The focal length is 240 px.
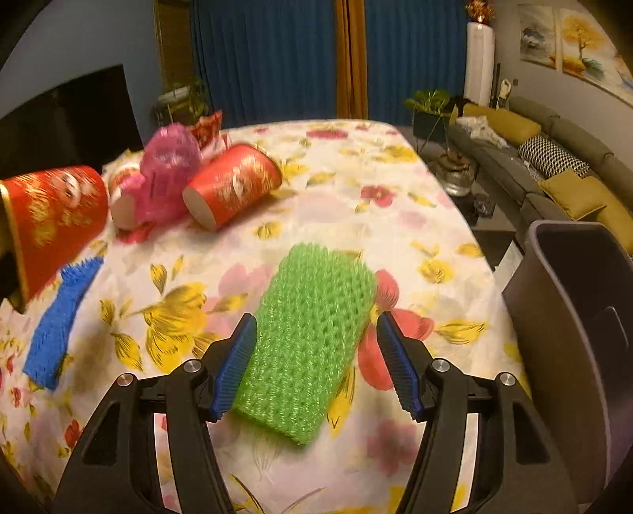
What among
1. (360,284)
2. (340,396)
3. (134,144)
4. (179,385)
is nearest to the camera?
(179,385)

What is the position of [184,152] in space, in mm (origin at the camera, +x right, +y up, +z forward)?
(-127, 104, 198)

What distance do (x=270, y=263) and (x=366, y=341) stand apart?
3.69 inches

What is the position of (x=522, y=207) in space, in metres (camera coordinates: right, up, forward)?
(1.201, 0.301, 1.018)

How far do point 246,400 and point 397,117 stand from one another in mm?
3184

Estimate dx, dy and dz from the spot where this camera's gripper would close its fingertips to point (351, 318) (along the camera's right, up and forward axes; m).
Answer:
(0.019, 0.004, 0.001)

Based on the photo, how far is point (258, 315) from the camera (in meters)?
0.13

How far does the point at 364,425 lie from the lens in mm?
102

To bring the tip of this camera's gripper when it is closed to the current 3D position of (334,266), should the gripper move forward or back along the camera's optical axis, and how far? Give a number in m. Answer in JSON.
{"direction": "forward", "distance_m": 0.024}

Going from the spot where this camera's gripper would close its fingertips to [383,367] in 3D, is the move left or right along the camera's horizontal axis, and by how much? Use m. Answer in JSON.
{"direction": "right", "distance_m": 0.037}

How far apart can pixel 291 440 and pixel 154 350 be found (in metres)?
0.11

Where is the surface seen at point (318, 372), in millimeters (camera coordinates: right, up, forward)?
(2, -54, 107)

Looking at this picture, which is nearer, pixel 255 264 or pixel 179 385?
pixel 179 385

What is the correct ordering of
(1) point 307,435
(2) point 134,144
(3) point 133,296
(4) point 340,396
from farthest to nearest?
(2) point 134,144
(3) point 133,296
(4) point 340,396
(1) point 307,435

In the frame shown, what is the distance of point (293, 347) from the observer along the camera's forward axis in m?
0.11

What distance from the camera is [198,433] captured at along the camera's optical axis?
47mm

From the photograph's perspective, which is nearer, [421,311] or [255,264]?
[421,311]

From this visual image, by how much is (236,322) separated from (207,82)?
3269 mm

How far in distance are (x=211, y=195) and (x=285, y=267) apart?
0.10 metres

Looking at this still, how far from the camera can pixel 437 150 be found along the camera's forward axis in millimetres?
960

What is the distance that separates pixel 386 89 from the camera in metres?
2.29

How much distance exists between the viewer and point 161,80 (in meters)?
1.47

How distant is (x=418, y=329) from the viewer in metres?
0.14

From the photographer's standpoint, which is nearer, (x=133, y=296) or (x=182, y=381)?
(x=182, y=381)

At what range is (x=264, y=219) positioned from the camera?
0.746 ft

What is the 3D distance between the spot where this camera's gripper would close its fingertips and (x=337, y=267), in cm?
4.2

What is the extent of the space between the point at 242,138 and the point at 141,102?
1850 millimetres
